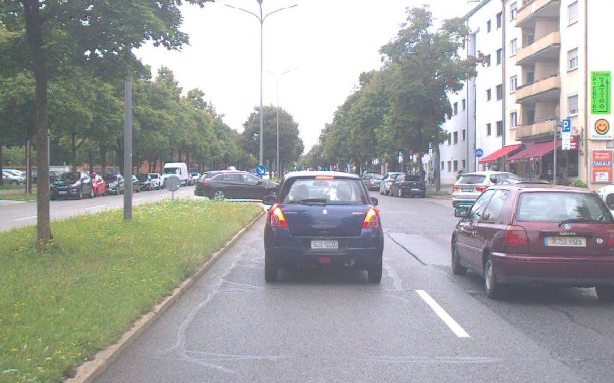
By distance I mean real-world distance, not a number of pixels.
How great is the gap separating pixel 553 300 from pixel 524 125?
5478cm

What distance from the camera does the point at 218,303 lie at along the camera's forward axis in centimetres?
977

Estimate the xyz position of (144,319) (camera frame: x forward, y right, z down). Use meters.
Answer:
(8.02, -1.55, 1.16)

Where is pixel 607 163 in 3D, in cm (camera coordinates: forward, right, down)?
(4860, 1757, -153)

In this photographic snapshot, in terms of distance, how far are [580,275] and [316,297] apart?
315 cm

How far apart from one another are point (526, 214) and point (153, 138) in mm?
69100

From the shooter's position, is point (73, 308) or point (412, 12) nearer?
point (73, 308)

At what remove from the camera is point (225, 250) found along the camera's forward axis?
15.5 metres

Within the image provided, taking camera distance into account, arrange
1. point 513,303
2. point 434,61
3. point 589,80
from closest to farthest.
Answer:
1. point 513,303
2. point 589,80
3. point 434,61

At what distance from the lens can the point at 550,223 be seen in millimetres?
9487

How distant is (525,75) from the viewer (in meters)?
62.8

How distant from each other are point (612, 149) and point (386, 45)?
15310mm

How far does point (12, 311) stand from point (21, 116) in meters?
46.8

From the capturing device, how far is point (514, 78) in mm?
65363

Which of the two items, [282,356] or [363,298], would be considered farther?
[363,298]

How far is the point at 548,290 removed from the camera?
379 inches

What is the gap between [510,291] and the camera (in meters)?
9.82

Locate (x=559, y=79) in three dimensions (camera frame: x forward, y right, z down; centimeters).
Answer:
(5375, 1638, -694)

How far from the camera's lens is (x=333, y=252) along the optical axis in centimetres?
1116

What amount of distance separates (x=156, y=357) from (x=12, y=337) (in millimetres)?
1133

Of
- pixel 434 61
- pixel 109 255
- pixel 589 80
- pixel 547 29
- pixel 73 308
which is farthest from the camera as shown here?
pixel 547 29

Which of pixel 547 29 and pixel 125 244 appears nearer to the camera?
pixel 125 244

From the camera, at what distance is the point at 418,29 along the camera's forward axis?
54290mm
